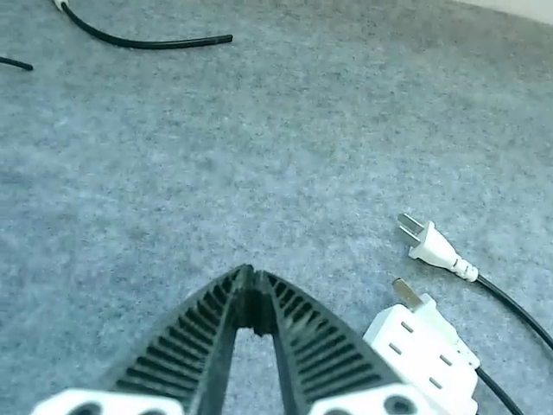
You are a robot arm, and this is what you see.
<question>How much farther into the scene does the point at (444, 156) lie than the point at (301, 356)?</question>
<answer>~19.3cm.</answer>
<question>which one is more distant the point at (34, 368) or the point at (199, 122)</question>
<answer>The point at (199, 122).</answer>
<question>How far into the scene is the point at (310, 191), counting from the camera?</question>
<answer>~23.8cm.</answer>
<question>Which has the larger depth value, the point at (457, 165) or the point at (148, 144)?</question>
<answer>The point at (457, 165).</answer>
